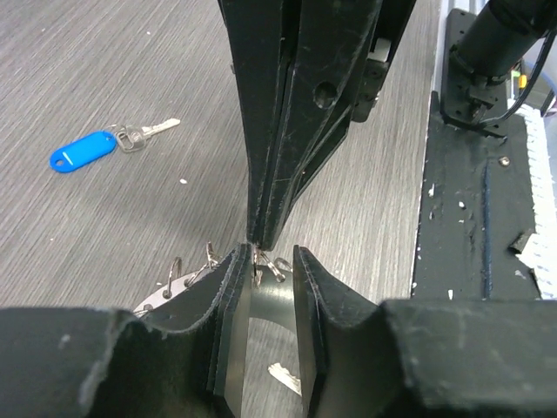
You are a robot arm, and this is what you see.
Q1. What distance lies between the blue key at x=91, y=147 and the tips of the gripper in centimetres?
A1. Approximately 18.9 cm.

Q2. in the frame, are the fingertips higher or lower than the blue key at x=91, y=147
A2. Lower.

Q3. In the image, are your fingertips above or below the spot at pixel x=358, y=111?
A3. Below.

